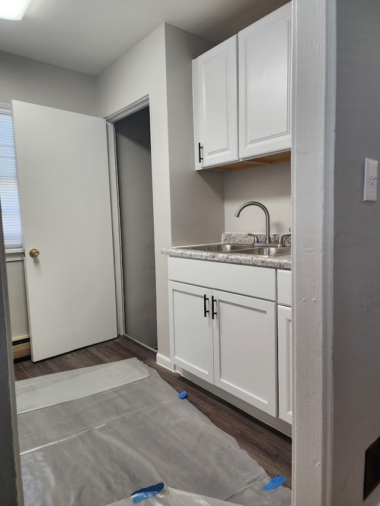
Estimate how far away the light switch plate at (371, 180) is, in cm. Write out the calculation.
Opposite edges: (371, 159), (370, 202)
Physical size ≈ 12.1 cm
Apparent size = √((371 - 370)² + (202 - 159)²) = 43 px
Focal length ≈ 350 px
Distance from the camera = focal length × physical size / apparent size = 350 × 12.1 / 43 = 98.5 cm
